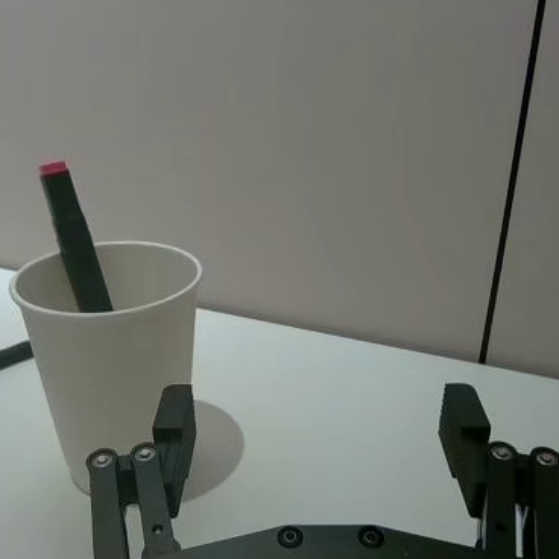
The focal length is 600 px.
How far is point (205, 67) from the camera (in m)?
0.425
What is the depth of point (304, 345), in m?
0.449
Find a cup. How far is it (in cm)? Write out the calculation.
Pixel: (107, 363)
Edges: (41, 382), (192, 332)
Size in pixels = sqrt((192 - 41)^2 + (382 - 332)^2) = 159 px
Real size: about 7.2 cm
Depth = focal length * real size / size in pixels = 600 * 7.2 / 159 = 27.2 cm
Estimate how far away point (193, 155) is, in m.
0.456
